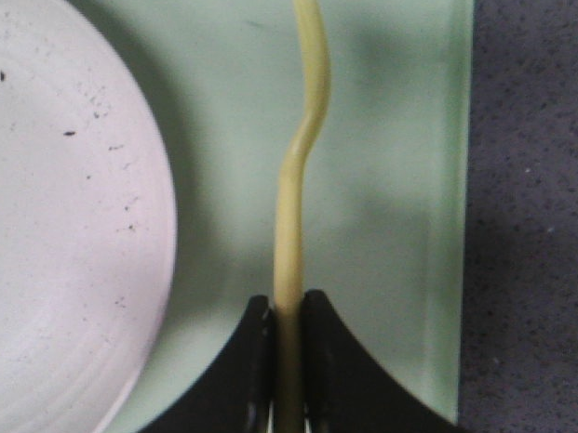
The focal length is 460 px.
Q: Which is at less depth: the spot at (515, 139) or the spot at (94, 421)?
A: Should be the spot at (94, 421).
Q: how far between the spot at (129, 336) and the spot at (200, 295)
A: That's roughly 0.028 meters.
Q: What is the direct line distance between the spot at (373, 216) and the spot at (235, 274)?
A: Roughly 0.057 meters in a straight line.
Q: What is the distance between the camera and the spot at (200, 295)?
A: Roughly 0.172 meters.
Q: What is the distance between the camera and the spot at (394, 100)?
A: Approximately 0.177 meters.
